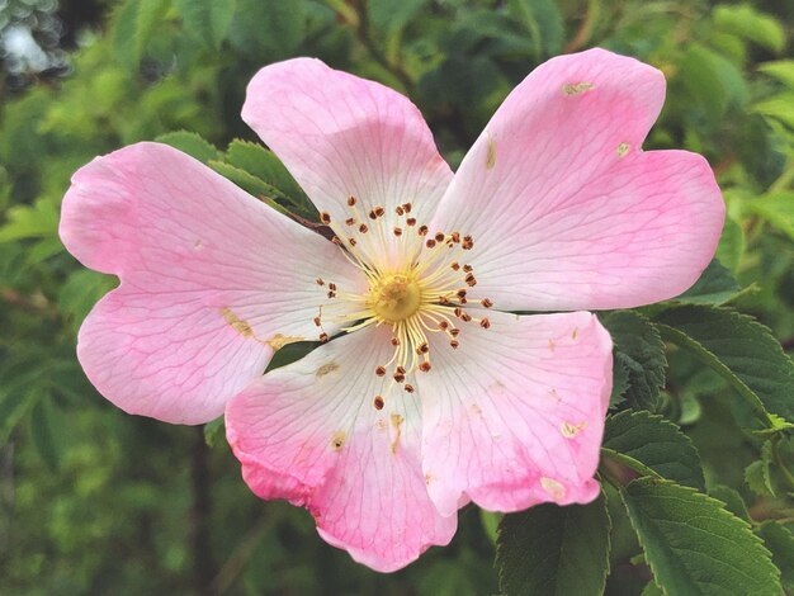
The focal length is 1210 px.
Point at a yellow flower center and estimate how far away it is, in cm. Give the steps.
Pixel: (401, 288)
Endpoints: (353, 197), (431, 367)
Size in pixels = sqrt((431 - 353)**2 + (367 - 197)**2) = 187 px
Physical size ~ 1.5 cm
Depth = focal length * physical size / size in pixels = 1210 * 1.5 / 187 = 9.7 cm
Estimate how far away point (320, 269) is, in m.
0.10
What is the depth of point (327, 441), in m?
0.09
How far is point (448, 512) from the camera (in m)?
0.08
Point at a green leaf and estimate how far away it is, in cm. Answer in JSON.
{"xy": [638, 356], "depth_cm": 8.9}
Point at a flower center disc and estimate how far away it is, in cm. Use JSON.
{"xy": [395, 297], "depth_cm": 9.8}
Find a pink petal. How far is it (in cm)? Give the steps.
Pixel: (188, 280)
Endpoints: (99, 159), (254, 377)
Size in pixels = sqrt((254 - 99)**2 + (377 - 159)**2) = 267 px
Physical size ~ 1.9 cm
Depth = focal length * physical size / size in pixels = 1210 * 1.9 / 267 = 8.6 cm
